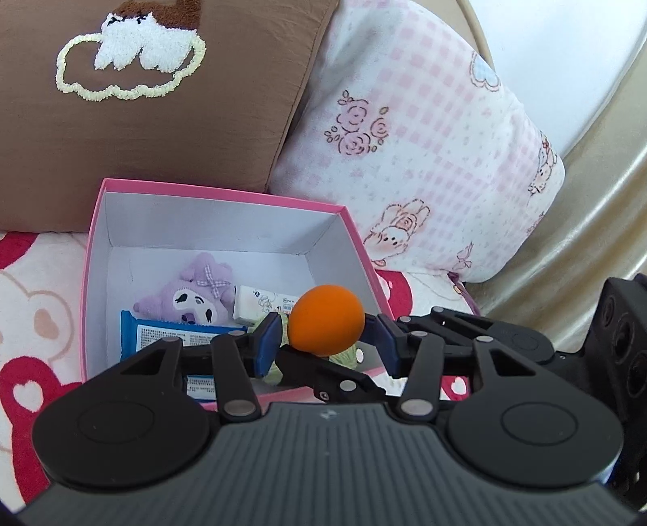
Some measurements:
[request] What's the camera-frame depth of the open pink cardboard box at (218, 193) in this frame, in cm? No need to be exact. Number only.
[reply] 30
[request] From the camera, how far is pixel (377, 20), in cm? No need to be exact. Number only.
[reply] 27
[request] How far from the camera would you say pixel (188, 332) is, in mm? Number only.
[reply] 256
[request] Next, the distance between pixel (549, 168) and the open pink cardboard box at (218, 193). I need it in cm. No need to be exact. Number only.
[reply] 63
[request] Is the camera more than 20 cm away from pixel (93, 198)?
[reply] yes
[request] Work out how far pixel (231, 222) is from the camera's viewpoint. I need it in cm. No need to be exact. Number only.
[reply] 34
